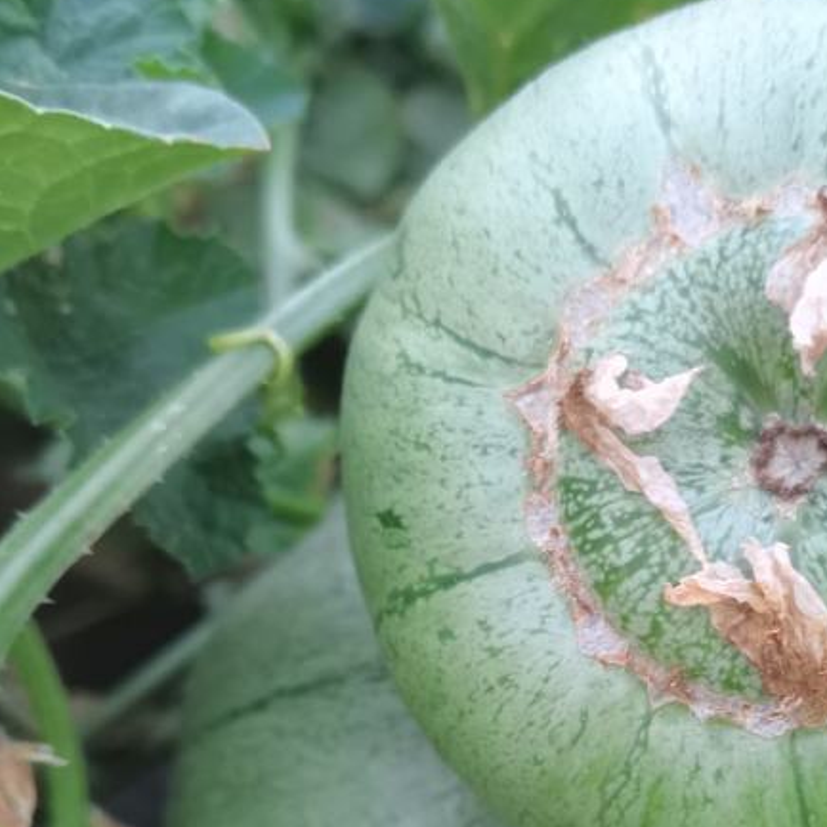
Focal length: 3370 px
Report the longest visible dimension of the dried brown leaf tip @ (x=633, y=419). Give it in centimetres. Just the number.
2.7
